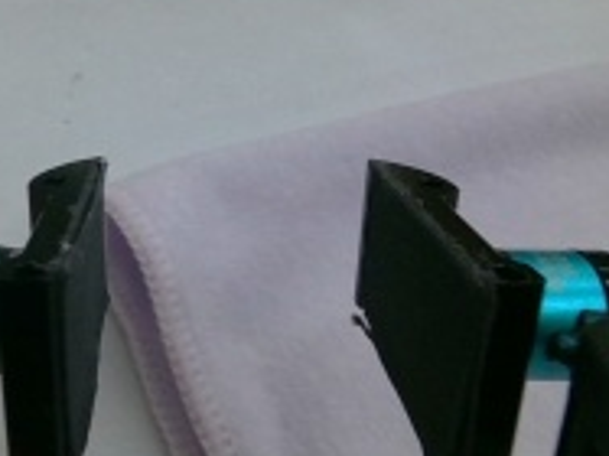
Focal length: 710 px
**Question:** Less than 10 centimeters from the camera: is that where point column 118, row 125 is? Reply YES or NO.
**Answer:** NO

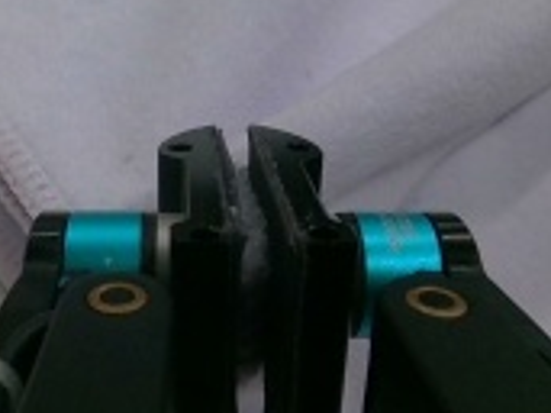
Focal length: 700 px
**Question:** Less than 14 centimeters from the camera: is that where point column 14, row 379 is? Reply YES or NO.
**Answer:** YES

